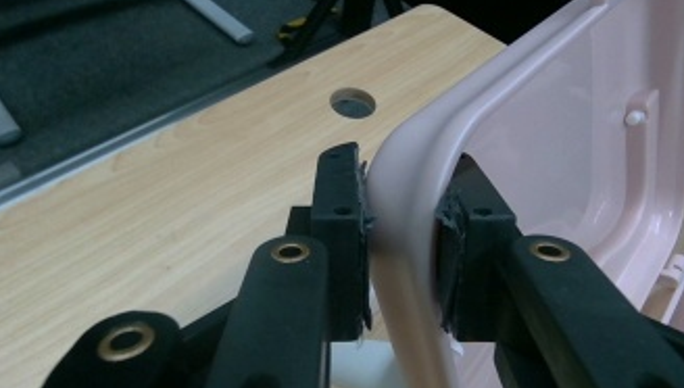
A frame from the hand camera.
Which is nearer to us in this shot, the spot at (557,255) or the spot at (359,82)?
the spot at (557,255)
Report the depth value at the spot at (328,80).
19.7 inches
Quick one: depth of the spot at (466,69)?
21.4 inches
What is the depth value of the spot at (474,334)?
3.4 inches
